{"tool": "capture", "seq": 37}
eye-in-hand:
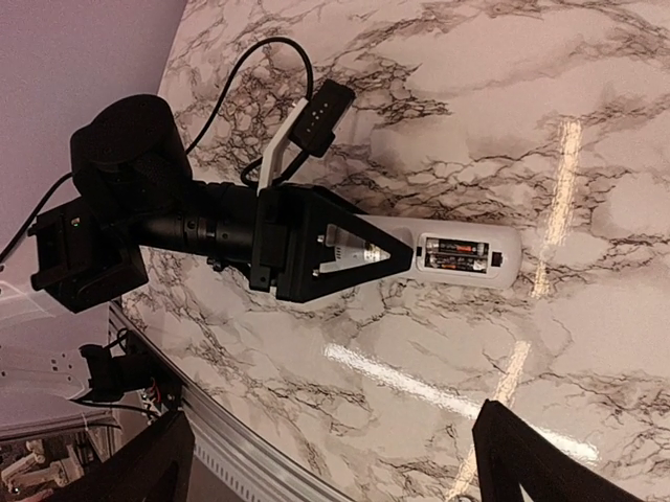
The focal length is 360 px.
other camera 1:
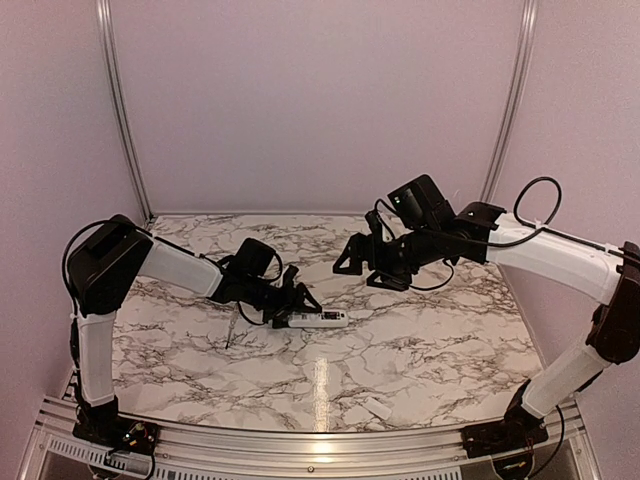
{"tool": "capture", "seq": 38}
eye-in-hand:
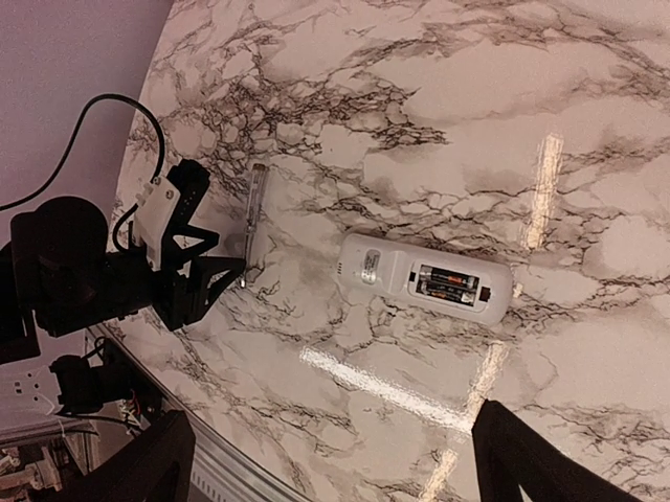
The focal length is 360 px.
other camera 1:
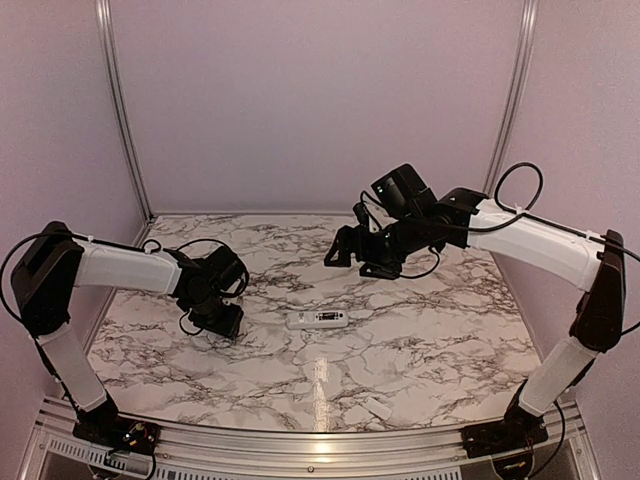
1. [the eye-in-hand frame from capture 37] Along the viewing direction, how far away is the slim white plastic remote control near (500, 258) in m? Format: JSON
{"estimate_m": 0.230}
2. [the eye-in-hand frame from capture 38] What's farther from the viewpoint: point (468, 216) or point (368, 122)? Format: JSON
{"estimate": "point (368, 122)"}
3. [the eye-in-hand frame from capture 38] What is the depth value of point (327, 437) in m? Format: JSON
{"estimate_m": 0.322}
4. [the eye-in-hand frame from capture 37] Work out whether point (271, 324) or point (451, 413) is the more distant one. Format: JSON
{"estimate": "point (271, 324)"}
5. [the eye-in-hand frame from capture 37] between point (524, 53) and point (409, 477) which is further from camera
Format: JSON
{"estimate": "point (409, 477)"}
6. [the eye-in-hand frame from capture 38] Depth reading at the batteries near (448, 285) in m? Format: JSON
{"estimate_m": 0.252}
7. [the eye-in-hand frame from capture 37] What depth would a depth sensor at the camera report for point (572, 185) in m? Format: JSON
{"estimate_m": 0.216}
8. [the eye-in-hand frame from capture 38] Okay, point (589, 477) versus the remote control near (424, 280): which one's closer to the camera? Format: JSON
{"estimate": "point (589, 477)"}
